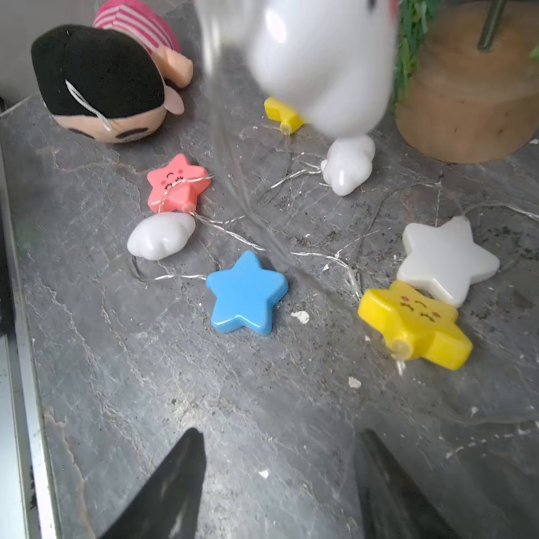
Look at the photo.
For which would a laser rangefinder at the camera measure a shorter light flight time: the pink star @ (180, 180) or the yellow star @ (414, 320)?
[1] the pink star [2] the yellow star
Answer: 2
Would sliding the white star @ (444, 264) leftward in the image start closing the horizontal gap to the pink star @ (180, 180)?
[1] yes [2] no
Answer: 1
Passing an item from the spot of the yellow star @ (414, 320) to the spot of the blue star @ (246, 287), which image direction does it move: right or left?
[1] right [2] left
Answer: 2
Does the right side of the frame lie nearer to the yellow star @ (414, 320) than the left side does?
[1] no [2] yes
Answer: 2
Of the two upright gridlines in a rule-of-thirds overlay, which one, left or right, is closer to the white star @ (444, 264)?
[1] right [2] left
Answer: 1
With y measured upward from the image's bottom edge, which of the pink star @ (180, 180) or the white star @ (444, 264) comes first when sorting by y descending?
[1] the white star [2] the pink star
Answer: 2
